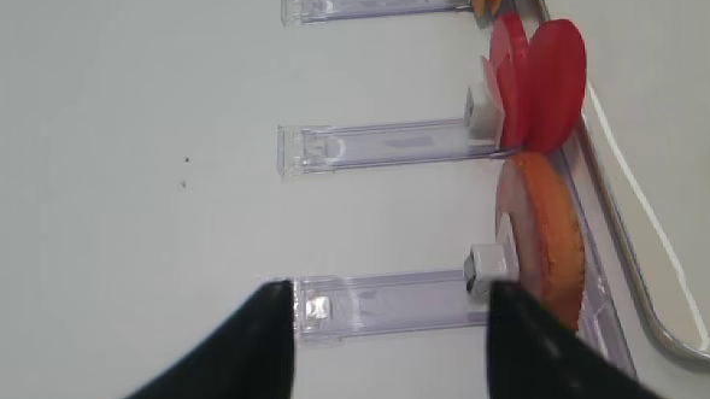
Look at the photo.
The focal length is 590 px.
1. For alignment with the tomato slices seen at (541, 87), is a rightward move of the end effector required?
Yes.
2. Estimate the camera's range to the tomato slices seen at (541, 87). A rough figure will do.
35 centimeters.
